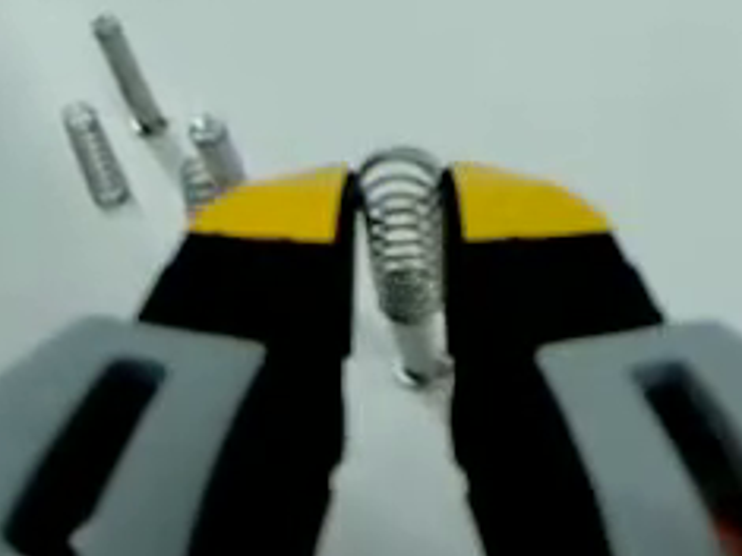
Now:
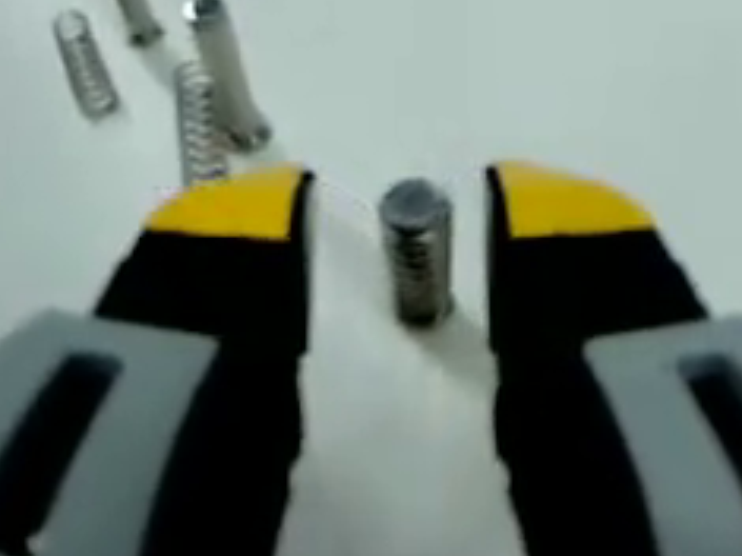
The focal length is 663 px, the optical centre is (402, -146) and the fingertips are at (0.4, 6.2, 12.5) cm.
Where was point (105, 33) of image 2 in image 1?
[113, 124]
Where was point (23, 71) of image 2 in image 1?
[36, 153]
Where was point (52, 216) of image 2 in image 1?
[71, 296]
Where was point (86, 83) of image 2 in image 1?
[98, 173]
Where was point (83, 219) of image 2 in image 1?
[100, 300]
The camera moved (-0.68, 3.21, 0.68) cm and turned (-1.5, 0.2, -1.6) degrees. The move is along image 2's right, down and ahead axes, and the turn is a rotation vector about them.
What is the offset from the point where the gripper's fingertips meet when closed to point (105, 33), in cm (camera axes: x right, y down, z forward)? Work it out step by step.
Match in image 1: (113, 124)
Lens distortion: too large to triangulate
Depth by eye ≈ 25.0 cm
Right of the camera ≈ -12.4 cm
Down from the camera ≈ 7.4 cm
From the fingertips = (right, down, depth) − fingertips = (-12.4, 7.4, 25.0) − (0.4, 6.2, 12.5) = (-12.8, 1.2, 12.5) cm
Between the fingers? no
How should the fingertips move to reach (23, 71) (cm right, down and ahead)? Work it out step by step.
Match in image 1: (36, 153)
Lens distortion: too large to triangulate
Depth by eye ≈ 22.8 cm
Right of the camera ≈ -15.4 cm
Down from the camera ≈ 8.8 cm
From the fingertips = (right, down, depth) − fingertips = (-15.4, 8.8, 22.8) − (0.4, 6.2, 12.5) = (-15.8, 2.6, 10.3) cm
Between the fingers? no
